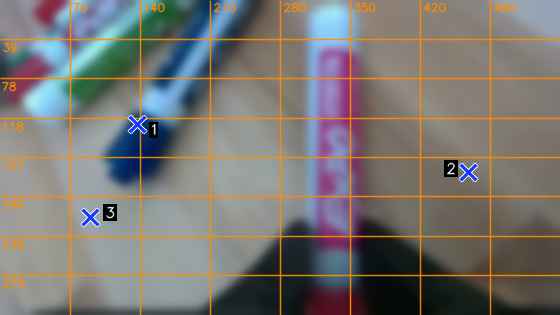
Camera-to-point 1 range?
5.3in.
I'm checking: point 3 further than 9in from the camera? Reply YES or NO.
NO.
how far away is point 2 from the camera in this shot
3.9in.
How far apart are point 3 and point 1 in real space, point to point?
1.7in.
